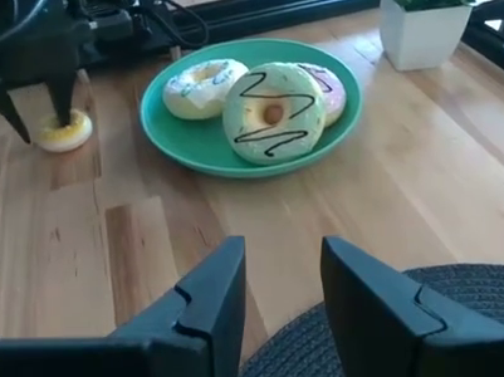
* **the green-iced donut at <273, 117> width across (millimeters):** 80
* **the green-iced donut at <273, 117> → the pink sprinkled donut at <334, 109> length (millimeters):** 59
